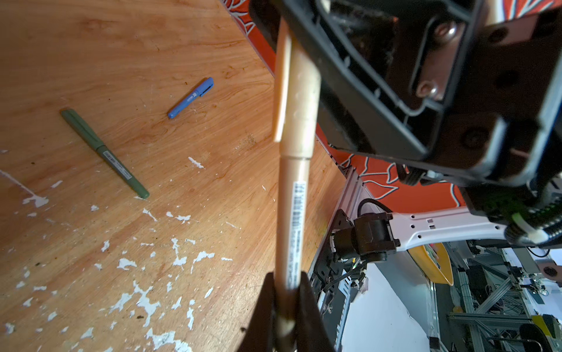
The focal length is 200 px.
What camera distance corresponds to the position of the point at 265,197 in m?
0.41

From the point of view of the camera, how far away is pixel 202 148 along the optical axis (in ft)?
1.18

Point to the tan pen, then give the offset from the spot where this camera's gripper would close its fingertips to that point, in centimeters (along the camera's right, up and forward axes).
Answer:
[291,219], offset (0.3, 3.3, -1.9)

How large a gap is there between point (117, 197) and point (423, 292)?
0.92 m

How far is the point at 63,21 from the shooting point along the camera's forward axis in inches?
11.45

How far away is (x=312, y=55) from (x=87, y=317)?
0.31 meters

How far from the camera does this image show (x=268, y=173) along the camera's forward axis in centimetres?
43.9

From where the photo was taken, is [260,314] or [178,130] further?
[178,130]

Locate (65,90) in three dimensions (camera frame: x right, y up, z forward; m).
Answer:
(-0.293, 0.097, 0.261)

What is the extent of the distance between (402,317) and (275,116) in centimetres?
72.0

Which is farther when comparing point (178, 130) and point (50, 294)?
point (178, 130)

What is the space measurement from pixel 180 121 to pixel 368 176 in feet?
2.03

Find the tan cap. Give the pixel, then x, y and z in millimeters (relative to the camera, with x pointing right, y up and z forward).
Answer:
(299,100), at (5, 23, 70)

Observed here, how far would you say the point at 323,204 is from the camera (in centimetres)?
52.2

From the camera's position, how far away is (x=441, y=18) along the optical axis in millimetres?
76

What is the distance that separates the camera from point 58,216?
0.22m

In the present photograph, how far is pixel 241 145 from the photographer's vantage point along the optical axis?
42.0 centimetres

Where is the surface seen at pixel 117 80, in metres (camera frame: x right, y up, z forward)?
(-0.263, 0.129, 0.308)

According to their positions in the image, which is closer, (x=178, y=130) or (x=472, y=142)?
(x=472, y=142)
